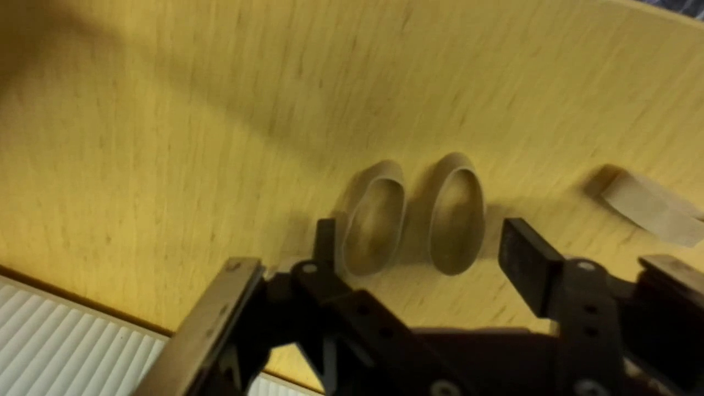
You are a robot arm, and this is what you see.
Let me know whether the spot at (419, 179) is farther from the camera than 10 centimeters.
Yes
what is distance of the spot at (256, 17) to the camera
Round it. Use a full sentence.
As far as I can tell, the spot at (256, 17) is 14 centimeters from the camera.
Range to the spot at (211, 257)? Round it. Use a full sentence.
The distance between the lens and the spot at (211, 257) is 20 centimeters.
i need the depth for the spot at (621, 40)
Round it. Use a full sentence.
The range from the camera to the spot at (621, 40) is 14 centimeters.
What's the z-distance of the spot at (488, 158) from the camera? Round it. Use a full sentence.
The distance from the camera to the spot at (488, 158) comes out to 16 centimeters.
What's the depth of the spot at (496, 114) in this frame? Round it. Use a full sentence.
The z-distance from the camera to the spot at (496, 114) is 15 centimeters.
